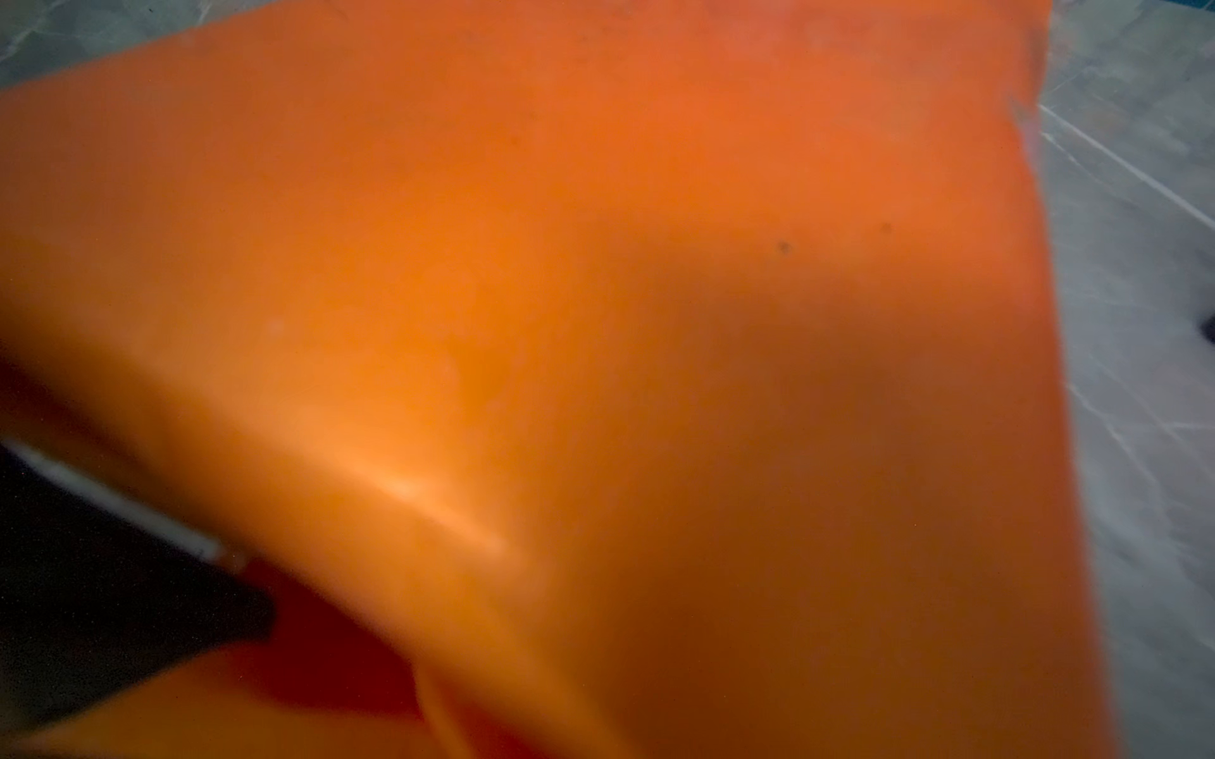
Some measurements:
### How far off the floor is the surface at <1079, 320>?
Approximately 0.0 cm

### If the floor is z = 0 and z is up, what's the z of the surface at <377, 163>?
Approximately 8.1 cm

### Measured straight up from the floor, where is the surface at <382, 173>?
Approximately 8.0 cm

